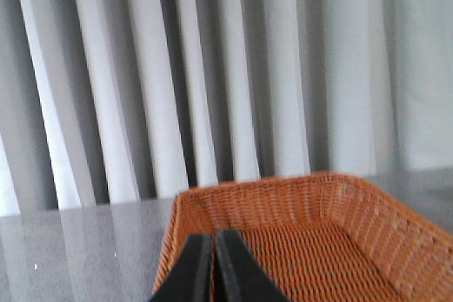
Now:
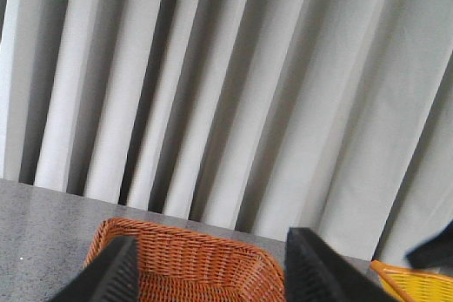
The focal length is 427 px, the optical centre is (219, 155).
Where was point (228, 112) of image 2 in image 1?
[260, 67]
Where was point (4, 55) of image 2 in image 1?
[43, 93]
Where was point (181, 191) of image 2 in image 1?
[244, 161]
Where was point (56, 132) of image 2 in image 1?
[111, 147]
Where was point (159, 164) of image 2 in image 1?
[214, 143]
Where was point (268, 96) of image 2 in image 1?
[292, 34]
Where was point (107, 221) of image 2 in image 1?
[179, 195]
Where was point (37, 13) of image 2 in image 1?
[57, 45]
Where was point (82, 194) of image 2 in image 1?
[155, 195]
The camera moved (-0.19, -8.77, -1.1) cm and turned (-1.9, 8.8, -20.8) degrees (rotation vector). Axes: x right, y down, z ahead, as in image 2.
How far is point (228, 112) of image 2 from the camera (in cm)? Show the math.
Same point in image 1: (260, 67)
Lens distortion: small
With the camera's turn undone = (260, 67) rotated by (1.9, -8.8, 20.8) degrees = (227, 62)
Parallax in y = 62 - 112 = -50 px
Pixels from centre = 62 - 155 = -93 px
Depth = (focal length * move down - pixels from centre * move ahead) / parallax = (427 * (-8.77) - (-93) * (-1.1)) / (-50) = (-3744.79 - 102.3) / (-50) = -3847.09 / (-50) = 76.9 cm
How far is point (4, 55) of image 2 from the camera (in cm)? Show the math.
Same point in image 1: (43, 93)
Lens distortion: small
With the camera's turn undone = (43, 93) rotated by (1.9, -8.8, 20.8) degrees = (0, -2)
Parallax in y = -2 - 55 = -57 px
Pixels from centre = -2 - 155 = -157 px
Depth = (focal length * move down - pixels from centre * move ahead) / parallax = (427 * (-8.77) - (-157) * (-1.1)) / (-57) = (-3744.79 - 172.7) / (-57) = -3917.49 / (-57) = 68.7 cm
